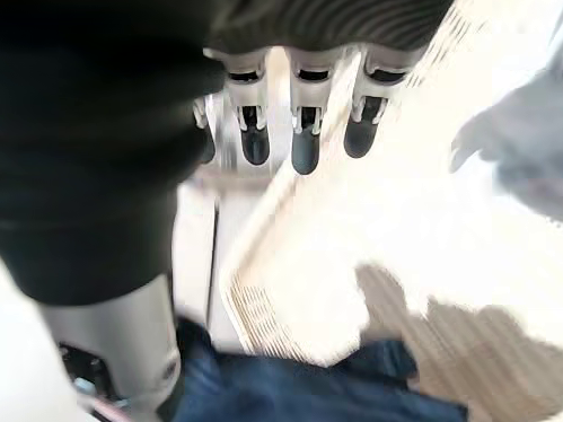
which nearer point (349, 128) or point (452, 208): point (349, 128)
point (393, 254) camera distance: 33.6 centimetres
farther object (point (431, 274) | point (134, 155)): point (431, 274)
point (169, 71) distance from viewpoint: 6.0 centimetres
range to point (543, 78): 26.5 centimetres
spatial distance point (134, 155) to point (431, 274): 30.4 centimetres
